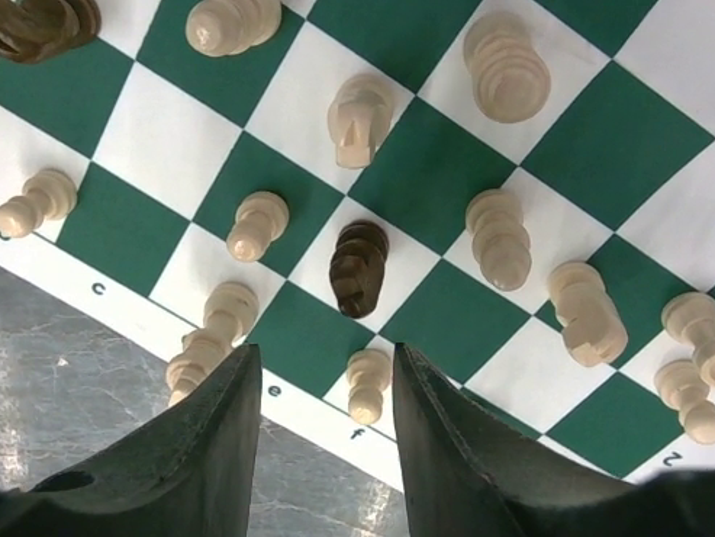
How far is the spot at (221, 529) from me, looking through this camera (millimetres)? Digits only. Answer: 90
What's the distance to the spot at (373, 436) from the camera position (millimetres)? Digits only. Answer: 241
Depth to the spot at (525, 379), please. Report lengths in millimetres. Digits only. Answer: 221
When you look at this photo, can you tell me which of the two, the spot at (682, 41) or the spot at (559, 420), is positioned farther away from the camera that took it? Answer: spot at (559, 420)
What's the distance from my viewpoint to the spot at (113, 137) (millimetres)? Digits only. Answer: 194
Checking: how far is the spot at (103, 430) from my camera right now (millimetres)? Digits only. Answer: 256
